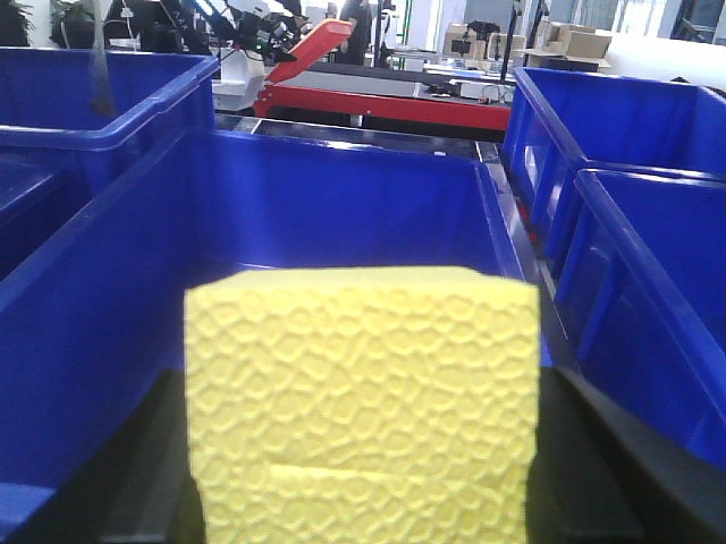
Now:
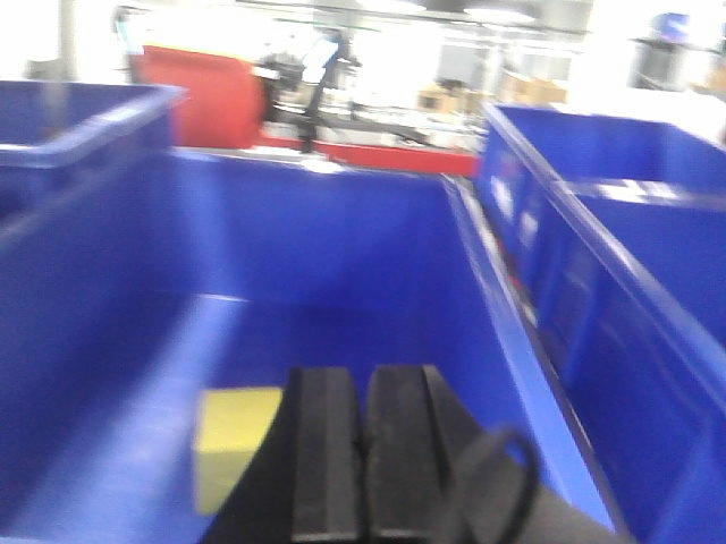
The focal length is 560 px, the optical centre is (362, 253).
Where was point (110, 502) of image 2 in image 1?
hidden
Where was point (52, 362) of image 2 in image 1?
[116, 329]
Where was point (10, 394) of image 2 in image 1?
[84, 359]
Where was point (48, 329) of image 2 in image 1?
[112, 300]
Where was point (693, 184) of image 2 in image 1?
[722, 153]
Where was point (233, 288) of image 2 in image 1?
[275, 255]
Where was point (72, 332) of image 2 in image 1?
[131, 301]
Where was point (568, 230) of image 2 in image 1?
[589, 210]
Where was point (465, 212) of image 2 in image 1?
[490, 194]
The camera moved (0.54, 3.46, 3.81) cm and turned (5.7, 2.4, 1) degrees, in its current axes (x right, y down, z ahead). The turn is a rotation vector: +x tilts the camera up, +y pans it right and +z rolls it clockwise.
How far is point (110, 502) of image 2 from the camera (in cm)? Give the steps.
In image 1: hidden, so can't triangulate
Depth by eye ≈ 38.6 cm
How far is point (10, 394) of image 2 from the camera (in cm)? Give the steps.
In image 1: (84, 359)
Lens distortion: small
Without the rotation = (84, 359) rotated by (-5.7, -2.4, -1) degrees = (49, 426)
Shift in x = 49 - 10 = 39 px
Pixels from centre = 49 - 362 = -313 px
Depth = (focal length * move right - pixels from centre * move ahead) / shift = (560 * 0.54 - (-313) * 3.81) / 39 = (302.4 - (-1192.53)) / 39 = 1494.93 / 39 = 38.3 cm
